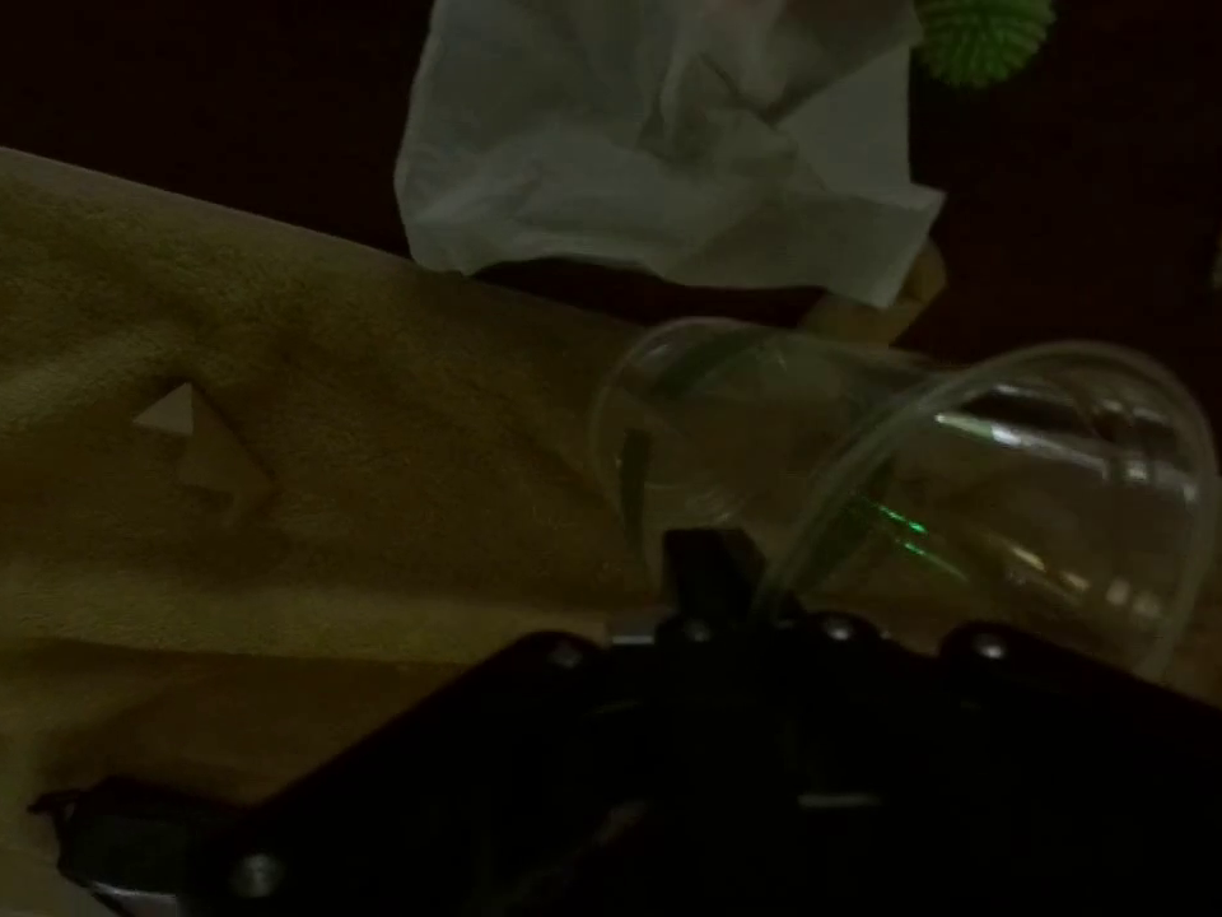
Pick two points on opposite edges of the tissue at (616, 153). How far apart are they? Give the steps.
Actual size: about 16.5 cm
Edges: (399, 153), (908, 153)
Apparent size = 908 - 399 = 509 px
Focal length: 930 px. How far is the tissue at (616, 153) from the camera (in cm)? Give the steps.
Depth = focal length * actual size / apparent size = 930 * 16.5 / 509 = 30.1 cm
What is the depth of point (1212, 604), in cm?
41.9
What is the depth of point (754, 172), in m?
0.31
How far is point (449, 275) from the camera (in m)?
0.35
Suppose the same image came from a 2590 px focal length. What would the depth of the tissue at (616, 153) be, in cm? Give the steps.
Depth = focal length * actual size / apparent size = 2590 * 16.5 / 509 = 84.0 cm
